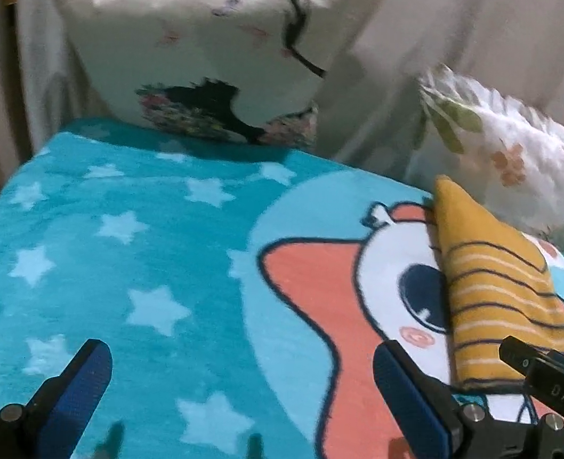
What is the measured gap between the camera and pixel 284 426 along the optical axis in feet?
0.750

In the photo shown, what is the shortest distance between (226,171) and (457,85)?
0.355 meters

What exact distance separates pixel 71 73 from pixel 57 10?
0.142m

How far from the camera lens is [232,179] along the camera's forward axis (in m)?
0.421

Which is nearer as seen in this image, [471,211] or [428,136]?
[471,211]

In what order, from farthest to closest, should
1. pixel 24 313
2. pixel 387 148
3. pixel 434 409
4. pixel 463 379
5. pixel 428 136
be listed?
pixel 387 148 → pixel 428 136 → pixel 463 379 → pixel 24 313 → pixel 434 409

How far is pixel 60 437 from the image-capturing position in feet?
0.199

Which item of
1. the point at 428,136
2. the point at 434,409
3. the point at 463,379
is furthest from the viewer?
the point at 428,136

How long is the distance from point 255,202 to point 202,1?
0.245 meters

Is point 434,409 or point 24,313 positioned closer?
point 434,409

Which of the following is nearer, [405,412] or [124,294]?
[405,412]

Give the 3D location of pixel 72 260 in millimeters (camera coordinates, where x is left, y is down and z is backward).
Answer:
(216, 30, -289)

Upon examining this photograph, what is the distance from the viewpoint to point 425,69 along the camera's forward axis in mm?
405

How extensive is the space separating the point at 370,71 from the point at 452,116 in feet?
0.442

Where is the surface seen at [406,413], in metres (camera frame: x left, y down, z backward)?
(-0.041, 0.056, -0.085)

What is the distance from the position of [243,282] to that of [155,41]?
288mm

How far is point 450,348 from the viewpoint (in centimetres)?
31.1

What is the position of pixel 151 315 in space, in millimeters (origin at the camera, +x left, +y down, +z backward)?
(117, 77, -272)

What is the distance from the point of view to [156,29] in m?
0.298

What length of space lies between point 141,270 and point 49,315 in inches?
4.10

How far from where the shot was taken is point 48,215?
316 mm

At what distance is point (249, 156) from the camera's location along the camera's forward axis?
460 millimetres

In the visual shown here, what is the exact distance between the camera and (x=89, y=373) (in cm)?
8.6
